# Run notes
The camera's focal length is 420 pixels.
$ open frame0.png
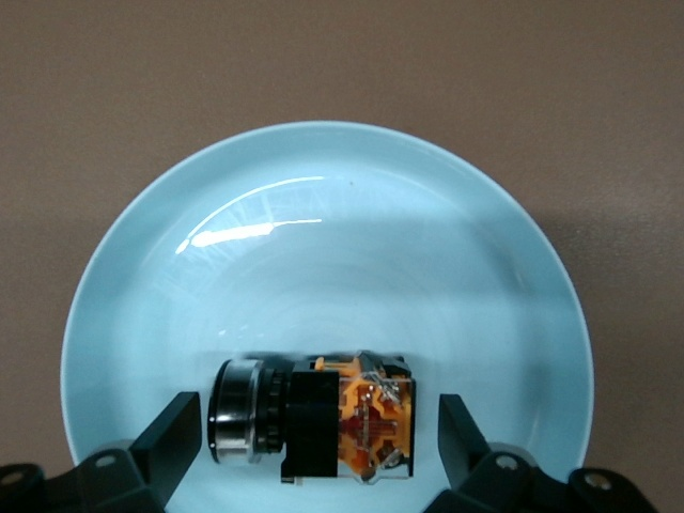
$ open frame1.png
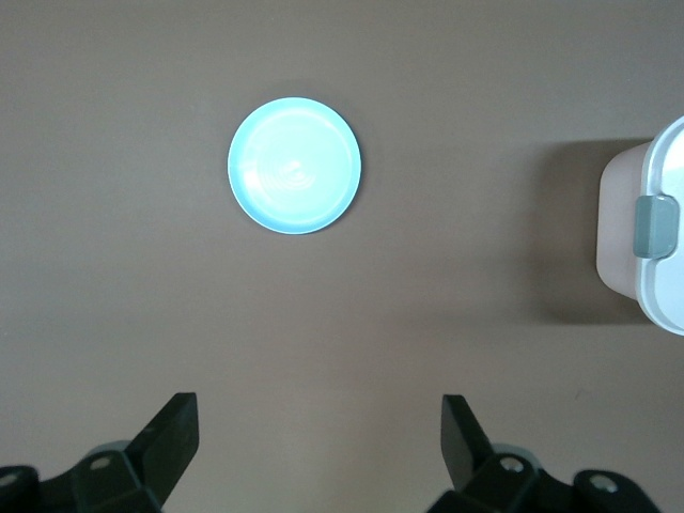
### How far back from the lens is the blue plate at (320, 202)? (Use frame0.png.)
Approx. 15.3cm.

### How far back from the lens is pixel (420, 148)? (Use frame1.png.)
Approx. 57.4cm.

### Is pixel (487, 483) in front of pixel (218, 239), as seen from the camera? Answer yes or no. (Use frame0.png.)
Yes.

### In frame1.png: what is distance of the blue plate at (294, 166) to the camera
Approx. 58.1cm.

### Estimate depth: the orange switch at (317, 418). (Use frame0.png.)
Approx. 13.4cm.

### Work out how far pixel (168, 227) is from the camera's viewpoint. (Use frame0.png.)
Approx. 15.1cm.

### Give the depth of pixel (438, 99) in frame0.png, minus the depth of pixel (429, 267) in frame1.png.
-43.8cm.

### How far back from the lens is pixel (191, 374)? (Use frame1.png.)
Approx. 63.2cm.

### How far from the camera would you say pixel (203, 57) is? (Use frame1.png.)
Approx. 57.6cm.

